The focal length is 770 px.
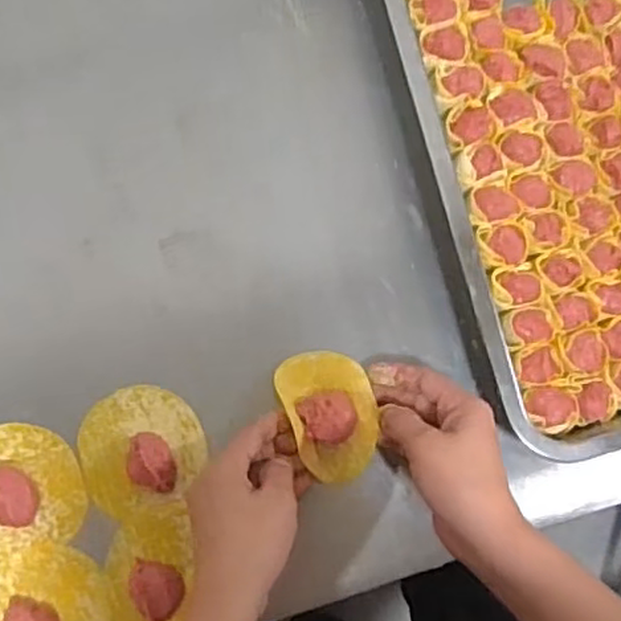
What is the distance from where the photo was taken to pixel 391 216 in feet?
1.79

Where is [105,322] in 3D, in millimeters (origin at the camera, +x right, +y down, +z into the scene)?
(-138, 10, 523)

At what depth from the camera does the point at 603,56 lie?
54.6cm

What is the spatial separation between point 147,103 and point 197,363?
0.589 feet

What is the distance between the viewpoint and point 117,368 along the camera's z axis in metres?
0.52

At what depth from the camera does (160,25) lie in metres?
0.56

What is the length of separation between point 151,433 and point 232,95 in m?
0.24

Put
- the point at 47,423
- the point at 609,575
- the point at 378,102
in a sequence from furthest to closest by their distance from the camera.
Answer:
the point at 609,575, the point at 378,102, the point at 47,423

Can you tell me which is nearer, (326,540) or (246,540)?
(246,540)

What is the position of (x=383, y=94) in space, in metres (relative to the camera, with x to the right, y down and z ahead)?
(0.052, -0.150, 0.568)

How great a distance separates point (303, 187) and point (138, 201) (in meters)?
0.11

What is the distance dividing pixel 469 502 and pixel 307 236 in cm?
21.5

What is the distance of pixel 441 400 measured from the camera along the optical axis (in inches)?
17.92

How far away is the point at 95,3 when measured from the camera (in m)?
0.56

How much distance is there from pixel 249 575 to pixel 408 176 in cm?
30.1

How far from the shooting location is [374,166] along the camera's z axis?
0.55 metres

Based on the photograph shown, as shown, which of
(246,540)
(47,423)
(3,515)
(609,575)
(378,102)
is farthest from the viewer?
(609,575)

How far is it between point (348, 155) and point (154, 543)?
0.962 ft

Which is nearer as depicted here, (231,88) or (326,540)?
(326,540)

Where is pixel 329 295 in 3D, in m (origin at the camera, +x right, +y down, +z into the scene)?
(0.013, -0.008, 0.524)

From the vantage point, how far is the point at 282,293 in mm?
524

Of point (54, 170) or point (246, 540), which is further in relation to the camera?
point (54, 170)

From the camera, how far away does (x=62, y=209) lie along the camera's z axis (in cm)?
52.8
